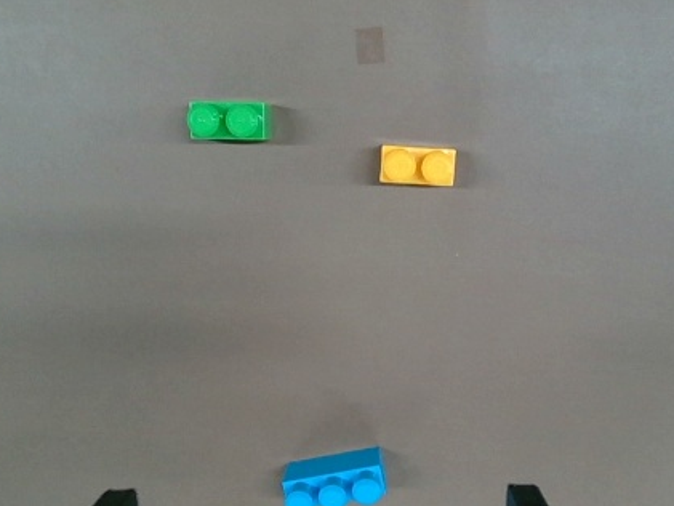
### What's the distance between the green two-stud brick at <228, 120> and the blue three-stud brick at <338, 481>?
0.343 m

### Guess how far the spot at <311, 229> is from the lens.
0.575 m

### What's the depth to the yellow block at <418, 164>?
0.522 m

